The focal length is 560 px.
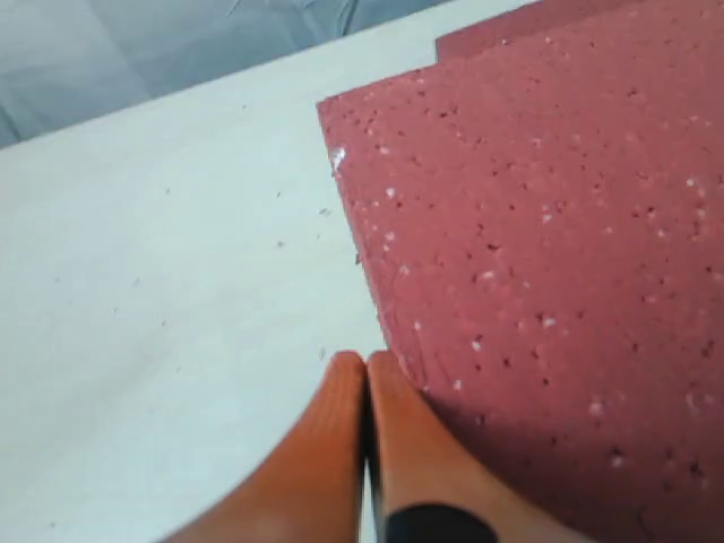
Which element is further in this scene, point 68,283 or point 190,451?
point 68,283

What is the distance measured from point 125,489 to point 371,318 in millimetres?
146

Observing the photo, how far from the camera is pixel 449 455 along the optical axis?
0.252ft

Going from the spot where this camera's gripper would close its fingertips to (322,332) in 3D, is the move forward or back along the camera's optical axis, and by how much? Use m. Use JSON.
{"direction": "forward", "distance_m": 0.183}

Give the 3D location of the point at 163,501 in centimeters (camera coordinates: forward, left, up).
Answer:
(26.6, 9.3, -12.1)

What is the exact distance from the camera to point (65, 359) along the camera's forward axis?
307 millimetres

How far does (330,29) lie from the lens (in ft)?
1.516

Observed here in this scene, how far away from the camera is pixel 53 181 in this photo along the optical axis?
373 millimetres

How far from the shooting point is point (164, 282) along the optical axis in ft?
1.072

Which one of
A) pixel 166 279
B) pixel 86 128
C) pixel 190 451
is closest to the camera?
pixel 190 451

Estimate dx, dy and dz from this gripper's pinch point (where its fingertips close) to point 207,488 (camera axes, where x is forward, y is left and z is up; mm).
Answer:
(148, 74, -83)

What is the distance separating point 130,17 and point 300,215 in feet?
0.663

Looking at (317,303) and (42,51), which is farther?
(42,51)

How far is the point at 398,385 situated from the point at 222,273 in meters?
0.245

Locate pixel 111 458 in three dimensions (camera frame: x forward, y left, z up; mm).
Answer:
(278, 123, -105)

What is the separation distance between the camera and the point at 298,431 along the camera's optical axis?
84 mm

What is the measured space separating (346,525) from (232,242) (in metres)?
0.288

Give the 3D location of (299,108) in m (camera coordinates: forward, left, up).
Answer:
(0.388, 0.042, 0.096)

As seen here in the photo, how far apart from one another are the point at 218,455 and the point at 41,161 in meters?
0.244

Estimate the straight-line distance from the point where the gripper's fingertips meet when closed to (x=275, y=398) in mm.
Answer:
179

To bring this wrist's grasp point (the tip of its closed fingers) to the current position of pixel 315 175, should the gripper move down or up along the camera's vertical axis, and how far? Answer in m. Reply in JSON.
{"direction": "up", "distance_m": 0.077}

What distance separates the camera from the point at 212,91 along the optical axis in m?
0.404

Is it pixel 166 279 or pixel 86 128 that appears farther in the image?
pixel 86 128

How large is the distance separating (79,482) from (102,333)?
7.8cm

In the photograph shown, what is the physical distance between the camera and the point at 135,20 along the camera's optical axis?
40.6cm

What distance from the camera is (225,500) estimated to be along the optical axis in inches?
2.64

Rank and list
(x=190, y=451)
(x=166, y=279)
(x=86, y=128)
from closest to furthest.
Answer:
(x=190, y=451), (x=166, y=279), (x=86, y=128)
